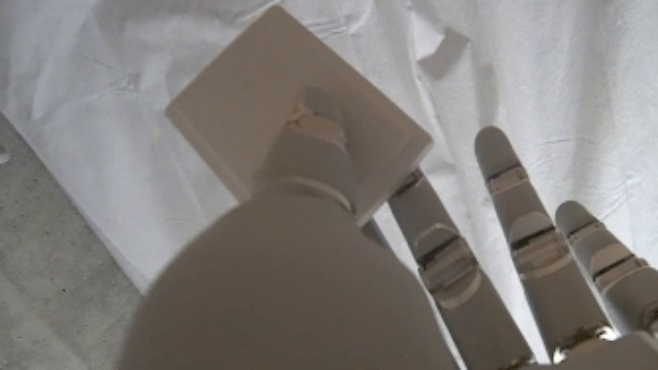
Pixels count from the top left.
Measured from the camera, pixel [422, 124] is 69 centimetres away.
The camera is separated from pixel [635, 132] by 55 centimetres.
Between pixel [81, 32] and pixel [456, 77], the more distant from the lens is pixel [81, 32].
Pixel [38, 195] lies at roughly 96 centimetres from the camera.
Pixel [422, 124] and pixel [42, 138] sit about 66 centimetres from each other.
